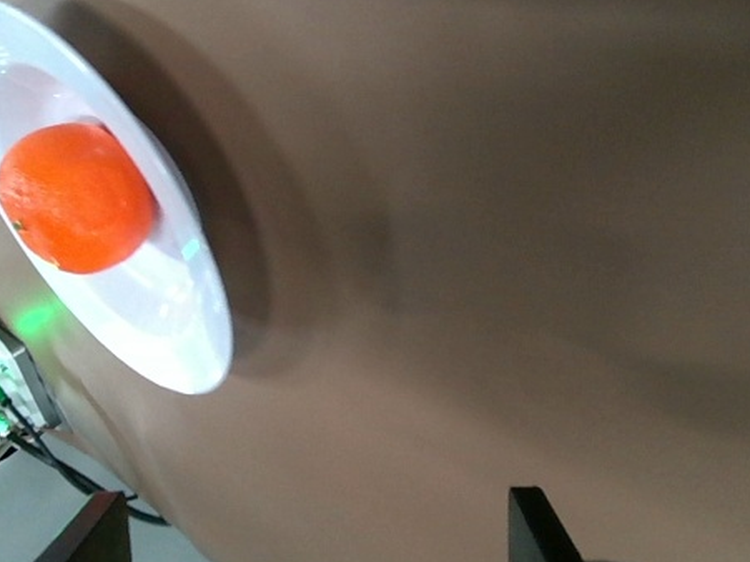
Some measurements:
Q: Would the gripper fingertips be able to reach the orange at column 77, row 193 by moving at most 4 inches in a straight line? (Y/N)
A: N.
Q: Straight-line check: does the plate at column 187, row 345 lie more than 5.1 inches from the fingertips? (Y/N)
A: Y.
